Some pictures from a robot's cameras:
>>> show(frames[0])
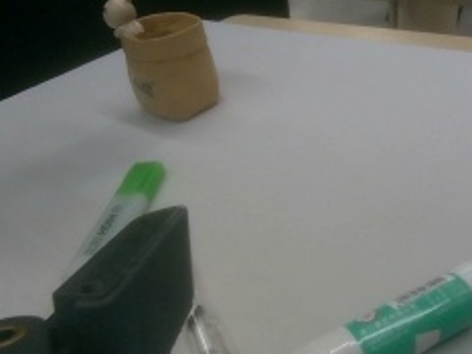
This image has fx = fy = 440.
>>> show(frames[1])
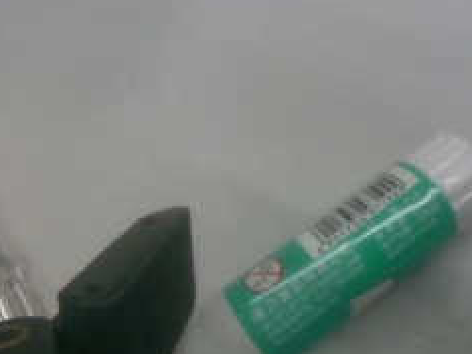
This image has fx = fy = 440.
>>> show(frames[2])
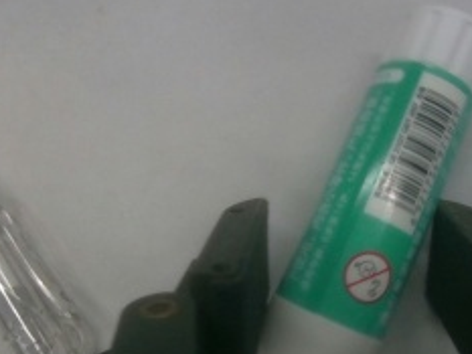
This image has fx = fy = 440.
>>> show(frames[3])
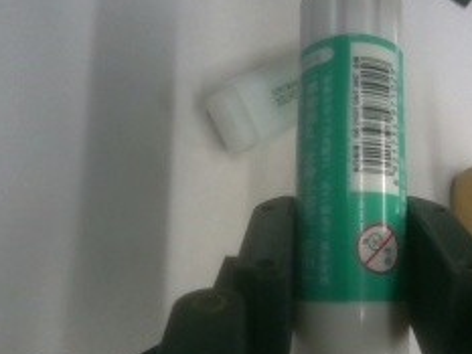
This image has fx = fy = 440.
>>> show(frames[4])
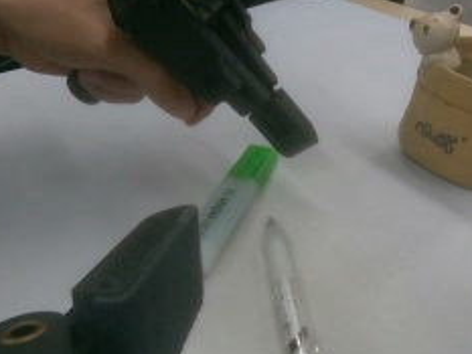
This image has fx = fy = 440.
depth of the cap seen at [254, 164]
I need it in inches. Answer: Approximately 12.0 inches.
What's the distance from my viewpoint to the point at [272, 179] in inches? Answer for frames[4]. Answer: Around 12.2 inches.
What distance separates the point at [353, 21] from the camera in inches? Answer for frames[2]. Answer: It's roughly 4.8 inches from the lens.
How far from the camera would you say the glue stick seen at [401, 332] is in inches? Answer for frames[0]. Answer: 6.6 inches from the camera.
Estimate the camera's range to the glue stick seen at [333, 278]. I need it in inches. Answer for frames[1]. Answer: 3.8 inches from the camera.
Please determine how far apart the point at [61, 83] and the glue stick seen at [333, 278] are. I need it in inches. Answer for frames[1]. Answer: I'd say 4.8 inches.
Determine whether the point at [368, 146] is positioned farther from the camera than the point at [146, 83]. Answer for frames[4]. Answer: yes
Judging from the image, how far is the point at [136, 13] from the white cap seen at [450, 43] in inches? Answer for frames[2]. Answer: The distance is about 3.5 inches.
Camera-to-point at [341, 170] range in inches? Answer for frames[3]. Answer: Roughly 2.9 inches.
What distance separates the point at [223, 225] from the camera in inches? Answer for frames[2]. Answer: I'd say 3.3 inches.
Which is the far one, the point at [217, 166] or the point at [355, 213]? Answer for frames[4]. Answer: That would be the point at [217, 166].
